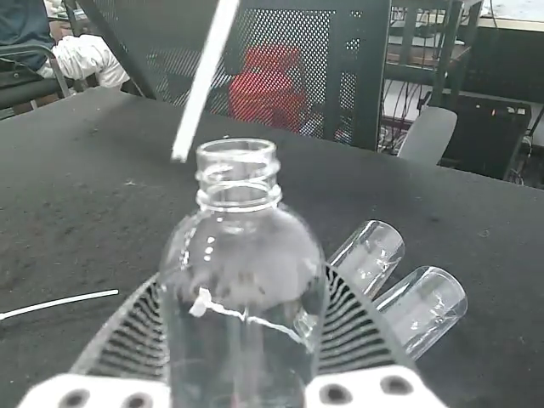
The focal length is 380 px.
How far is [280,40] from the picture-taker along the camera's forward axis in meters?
0.485

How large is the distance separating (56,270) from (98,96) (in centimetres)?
37.8

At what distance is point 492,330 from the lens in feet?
0.844

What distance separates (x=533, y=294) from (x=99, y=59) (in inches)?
71.03

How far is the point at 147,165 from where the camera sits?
0.437 meters

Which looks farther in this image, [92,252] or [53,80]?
[53,80]

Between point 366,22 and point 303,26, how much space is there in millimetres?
76

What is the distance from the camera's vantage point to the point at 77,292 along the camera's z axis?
0.297 meters

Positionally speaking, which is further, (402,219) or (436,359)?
(402,219)

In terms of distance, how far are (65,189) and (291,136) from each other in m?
0.263

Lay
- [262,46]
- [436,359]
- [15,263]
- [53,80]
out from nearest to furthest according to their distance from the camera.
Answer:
1. [436,359]
2. [15,263]
3. [262,46]
4. [53,80]

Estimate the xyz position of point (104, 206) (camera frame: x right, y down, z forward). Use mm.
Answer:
(-161, 5, 380)

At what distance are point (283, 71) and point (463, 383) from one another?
1.342ft

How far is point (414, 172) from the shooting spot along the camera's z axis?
1.313 feet

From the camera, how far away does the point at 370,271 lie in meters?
0.286

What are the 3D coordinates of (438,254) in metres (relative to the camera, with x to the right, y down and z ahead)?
(0.137, 0.043, 0.311)

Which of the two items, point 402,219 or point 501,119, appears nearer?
point 402,219

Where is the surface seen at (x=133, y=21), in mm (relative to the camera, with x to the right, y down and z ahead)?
(-200, -267, 576)

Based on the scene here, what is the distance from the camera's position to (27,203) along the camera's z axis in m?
0.393

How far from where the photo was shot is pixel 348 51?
0.452 m

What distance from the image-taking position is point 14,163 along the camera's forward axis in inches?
18.07

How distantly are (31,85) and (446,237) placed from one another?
5.555 ft

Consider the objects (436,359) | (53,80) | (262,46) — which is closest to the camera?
(436,359)
